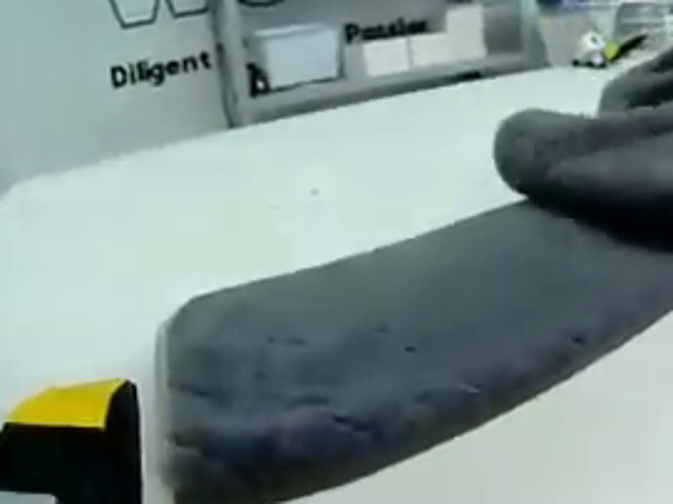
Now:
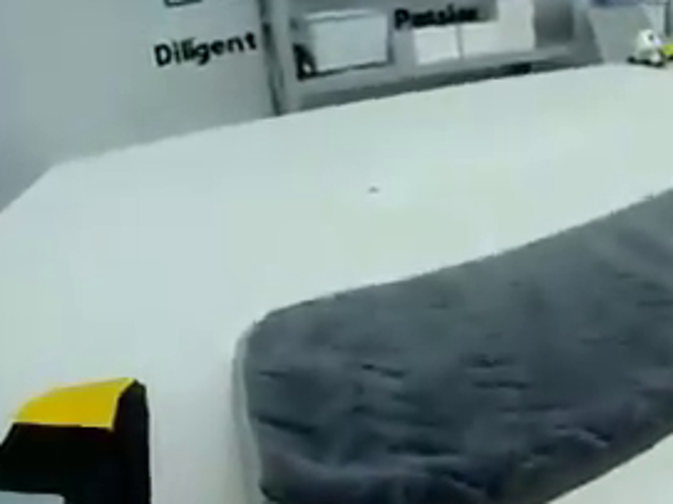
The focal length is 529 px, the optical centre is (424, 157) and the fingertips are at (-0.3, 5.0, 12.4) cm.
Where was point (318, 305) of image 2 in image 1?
[235, 291]
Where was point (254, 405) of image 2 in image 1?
[172, 376]
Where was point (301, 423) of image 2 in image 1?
[212, 388]
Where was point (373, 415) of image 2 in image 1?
[276, 378]
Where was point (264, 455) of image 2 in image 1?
[177, 415]
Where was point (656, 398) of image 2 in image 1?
[538, 354]
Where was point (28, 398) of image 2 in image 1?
[21, 399]
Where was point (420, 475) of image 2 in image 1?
[314, 424]
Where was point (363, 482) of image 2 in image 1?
[262, 428]
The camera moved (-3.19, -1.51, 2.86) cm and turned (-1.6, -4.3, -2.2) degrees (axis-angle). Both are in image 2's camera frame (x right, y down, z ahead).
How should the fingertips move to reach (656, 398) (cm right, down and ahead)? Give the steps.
Match in image 1: (538, 354)
Lens distortion: too large to triangulate
Depth ≈ 18.1 cm
Right of the camera ≈ 9.3 cm
Down from the camera ≈ 9.7 cm
From the fingertips = (right, down, depth) - fingertips = (9.3, 9.7, 18.1) - (-0.3, 5.0, 12.4) = (9.6, 4.7, 5.7) cm
Between the fingers? no
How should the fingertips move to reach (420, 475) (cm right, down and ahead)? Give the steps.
Match in image 1: (314, 424)
Lens distortion: too large to triangulate
Depth ≈ 14.9 cm
Right of the camera ≈ -0.1 cm
Down from the camera ≈ 10.3 cm
From the fingertips = (right, down, depth) - fingertips = (-0.1, 10.3, 14.9) - (-0.3, 5.0, 12.4) = (0.2, 5.3, 2.5) cm
Between the fingers? no
